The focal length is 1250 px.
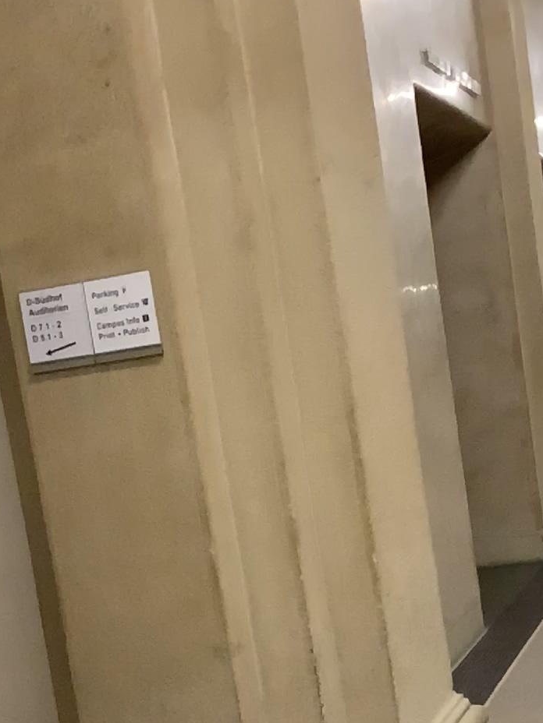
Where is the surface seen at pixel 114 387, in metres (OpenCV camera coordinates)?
(-0.44, 0.08, 3.57)

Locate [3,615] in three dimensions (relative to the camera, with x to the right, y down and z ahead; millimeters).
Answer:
(-895, 846, 4122)

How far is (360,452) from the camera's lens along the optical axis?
12.4ft

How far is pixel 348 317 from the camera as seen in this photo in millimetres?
3738

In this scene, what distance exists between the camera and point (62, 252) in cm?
360

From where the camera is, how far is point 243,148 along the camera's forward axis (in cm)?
368

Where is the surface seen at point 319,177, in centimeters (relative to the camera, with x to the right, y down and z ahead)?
(14, -54, 379)

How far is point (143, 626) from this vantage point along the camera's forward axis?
358 cm

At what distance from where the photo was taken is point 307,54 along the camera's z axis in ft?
12.7

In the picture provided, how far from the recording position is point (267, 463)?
3.67 m

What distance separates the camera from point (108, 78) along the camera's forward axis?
141 inches

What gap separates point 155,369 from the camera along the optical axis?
353 cm
